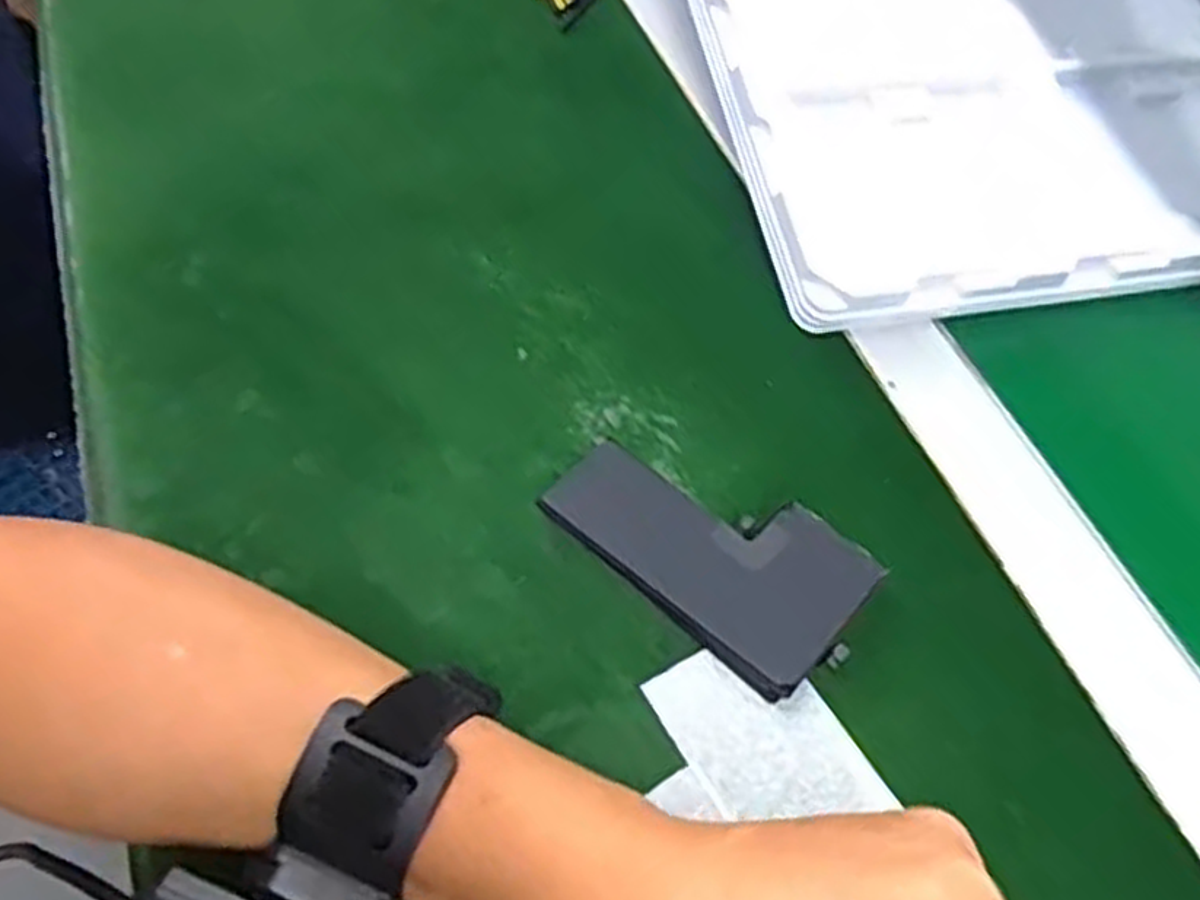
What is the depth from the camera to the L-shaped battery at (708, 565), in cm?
36.5
